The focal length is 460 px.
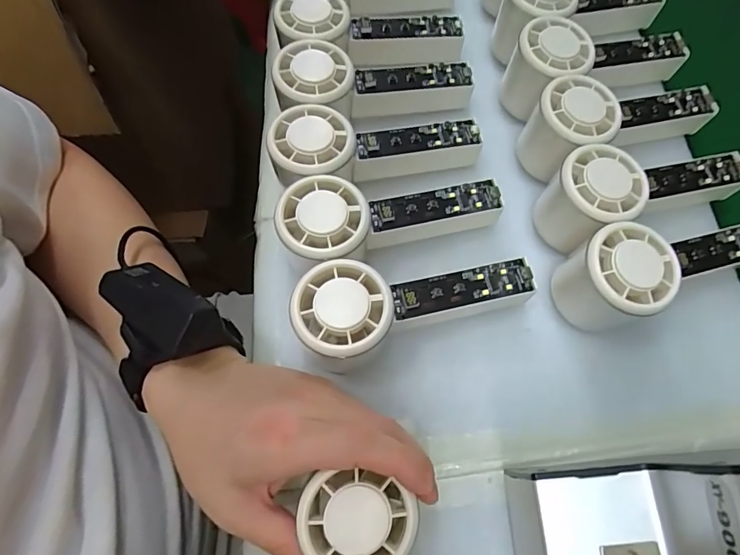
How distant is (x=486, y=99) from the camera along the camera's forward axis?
383mm

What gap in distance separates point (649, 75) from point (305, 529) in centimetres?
41.5

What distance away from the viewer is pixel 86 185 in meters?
0.356

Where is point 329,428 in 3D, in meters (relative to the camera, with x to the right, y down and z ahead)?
(-0.019, 0.073, 0.222)

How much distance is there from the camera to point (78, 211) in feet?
1.101

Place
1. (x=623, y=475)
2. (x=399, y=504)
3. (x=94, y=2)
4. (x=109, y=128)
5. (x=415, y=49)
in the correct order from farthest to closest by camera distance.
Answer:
(x=109, y=128)
(x=94, y=2)
(x=415, y=49)
(x=399, y=504)
(x=623, y=475)

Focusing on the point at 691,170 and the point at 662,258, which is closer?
the point at 662,258

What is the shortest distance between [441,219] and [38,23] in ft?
1.241

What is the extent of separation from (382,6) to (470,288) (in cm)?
28.3

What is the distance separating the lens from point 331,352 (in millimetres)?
249

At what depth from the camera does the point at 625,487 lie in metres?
0.192

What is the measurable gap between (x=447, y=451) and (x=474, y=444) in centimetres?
1.7

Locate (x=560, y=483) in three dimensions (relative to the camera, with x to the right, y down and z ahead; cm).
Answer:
(8.5, 9.2, 19.6)

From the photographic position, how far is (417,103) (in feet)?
1.185

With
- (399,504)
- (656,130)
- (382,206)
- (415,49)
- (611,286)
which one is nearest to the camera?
(399,504)

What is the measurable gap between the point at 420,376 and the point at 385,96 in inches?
8.23

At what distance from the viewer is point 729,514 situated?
145mm

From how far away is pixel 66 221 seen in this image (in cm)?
33.1

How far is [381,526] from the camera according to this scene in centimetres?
21.5

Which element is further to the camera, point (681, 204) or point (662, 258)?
point (681, 204)

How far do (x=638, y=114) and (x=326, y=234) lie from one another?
9.67 inches

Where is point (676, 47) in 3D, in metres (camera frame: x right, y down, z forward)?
(0.244, -0.183, 0.341)

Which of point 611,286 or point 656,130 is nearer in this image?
point 611,286
